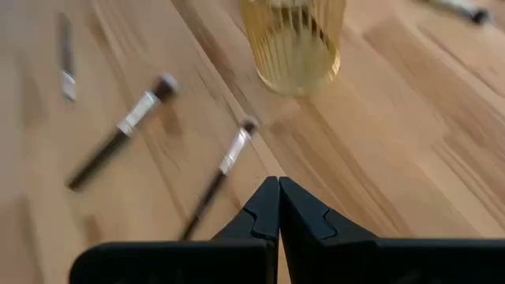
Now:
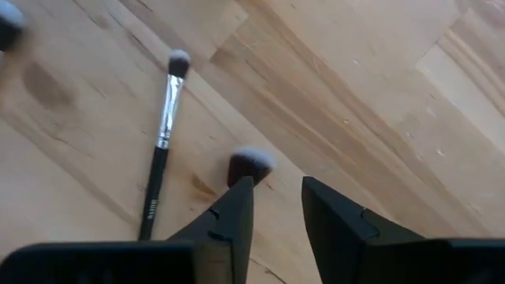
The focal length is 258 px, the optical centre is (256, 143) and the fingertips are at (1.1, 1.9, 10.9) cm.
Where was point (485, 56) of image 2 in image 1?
[473, 165]
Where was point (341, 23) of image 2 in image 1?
[361, 123]
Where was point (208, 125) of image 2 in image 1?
[256, 166]
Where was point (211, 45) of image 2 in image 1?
[272, 119]
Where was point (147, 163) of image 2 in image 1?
[209, 181]
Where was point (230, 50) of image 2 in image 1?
[282, 124]
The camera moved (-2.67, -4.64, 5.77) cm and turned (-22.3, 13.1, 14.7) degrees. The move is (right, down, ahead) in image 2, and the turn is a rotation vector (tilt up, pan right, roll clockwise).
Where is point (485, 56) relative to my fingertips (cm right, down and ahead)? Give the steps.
Same point in image 1: (473, 165)
Lens distortion: small
Corrected for the turn = (473, 165) rotated by (22.3, -13.1, -14.7) degrees = (386, 21)
Disparity in x = 386 - 485 = -99 px
Pixels from centre = 386 - 256 = 130 px
Depth = (focal length * move right - pixels from centre * move ahead) / disparity = (258 * (-2.67) - 130 * 5.77) / (-99) = (-688.86 - 750.1) / (-99) = -1438.96 / (-99) = 14.5 cm
Right of the camera: about 13.1 cm
Down from the camera: about -5.0 cm
Offset = (right, down, depth) - fingertips = (13.1, -5.0, 14.5) - (1.1, 1.9, 10.9) = (12.0, -6.9, 3.6) cm
Between the fingers? no
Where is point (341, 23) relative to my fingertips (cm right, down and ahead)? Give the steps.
Same point in image 1: (361, 123)
Lens distortion: small
Corrected for the turn = (361, 123) rotated by (22.3, -13.1, -14.7) degrees = (284, -3)
Disparity in x = 284 - 341 = -57 px
Pixels from centre = 284 - 256 = 28 px
Depth = (focal length * move right - pixels from centre * move ahead) / disparity = (258 * (-2.67) - 28 * 5.77) / (-57) = (-688.86 - 161.56) / (-57) = -850.42 / (-57) = 14.9 cm
Right of the camera = (x - centre x) * depth / focal length = (341 - 256) * 14.9 / 258 = 4.9 cm
Down from the camera = (y - centre y) * depth / focal length = (23 - 143) * 14.9 / 258 = -6.9 cm
Offset = (right, down, depth) - fingertips = (4.9, -6.9, 14.9) - (1.1, 1.9, 10.9) = (3.8, -8.8, 4.0) cm
Between the fingers? no
